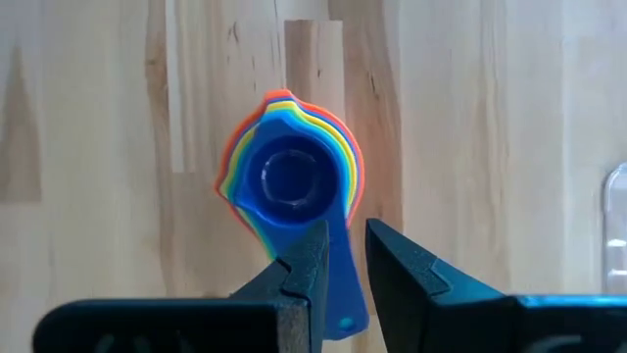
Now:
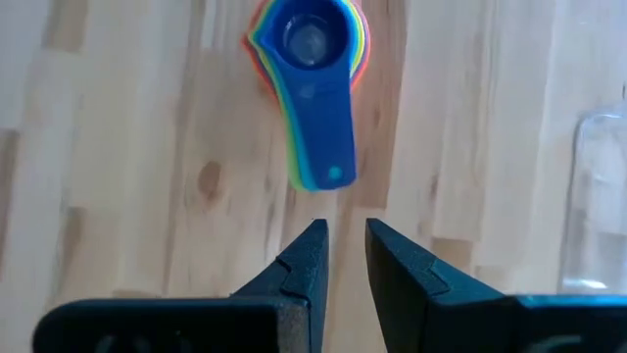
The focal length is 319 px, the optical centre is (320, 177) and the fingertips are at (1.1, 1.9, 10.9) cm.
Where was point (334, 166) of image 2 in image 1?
[344, 317]
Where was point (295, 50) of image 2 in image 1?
[278, 195]
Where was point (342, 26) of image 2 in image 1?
[330, 170]
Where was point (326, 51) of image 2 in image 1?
[315, 192]
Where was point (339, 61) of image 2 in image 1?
[331, 208]
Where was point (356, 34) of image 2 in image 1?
[347, 174]
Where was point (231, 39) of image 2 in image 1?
[207, 160]
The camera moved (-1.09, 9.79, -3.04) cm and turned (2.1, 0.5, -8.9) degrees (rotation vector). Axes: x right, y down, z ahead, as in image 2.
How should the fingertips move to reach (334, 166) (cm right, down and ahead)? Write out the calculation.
Match in image 1: (344, 317)
Lens distortion: small
With the camera's turn undone = (344, 317) rotated by (-2.1, -0.5, 8.9) degrees = (318, 333)
Disparity in y = 333 − 166 = 167 px
Pixels from centre = 333 − 177 = 156 px
Depth = (focal length × move down − pixels from centre × move ahead) ÷ disparity = (319 × 9.79 − 156 × (-3.04)) ÷ 167 = (3123.01 − (-474.24)) ÷ 167 = 3597.25 ÷ 167 = 21.5 cm
Right of the camera = (x − centre x) × depth ÷ focal length = (334 − 320) × 21.5 ÷ 319 = 0.9 cm
Down from the camera = (y − centre y) × depth ÷ focal length = (166 − 177) × 21.5 ÷ 319 = -0.7 cm
Offset = (right, down, depth) − fingertips = (0.9, -0.7, 21.5) − (1.1, 1.9, 10.9) = (-0.2, -2.6, 10.6) cm
Between the fingers? no
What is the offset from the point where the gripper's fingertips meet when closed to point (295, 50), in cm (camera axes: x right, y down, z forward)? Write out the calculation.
Match in image 1: (278, 195)
Lens distortion: small
With the camera's turn undone = (278, 195) rotated by (-2.1, -0.5, 8.9) degrees = (272, 200)
Disparity in y = 200 − 50 = 150 px
Pixels from centre = 200 − 177 = 23 px
Depth = (focal length × move down − pixels from centre × move ahead) ÷ disparity = (319 × 9.79 − 23 × (-3.04)) ÷ 150 = (3123.01 − (-69.92)) ÷ 150 = 3192.93 ÷ 150 = 21.3 cm
Right of the camera = (x − centre x) × depth ÷ focal length = (295 − 320) × 21.3 ÷ 319 = -1.7 cm
Down from the camera = (y − centre y) × depth ÷ focal length = (50 − 177) × 21.3 ÷ 319 = -8.5 cm
Offset = (right, down, depth) − fingertips = (-1.7, -8.5, 21.3) − (1.1, 1.9, 10.9) = (-2.8, -10.4, 10.4) cm
Between the fingers? no
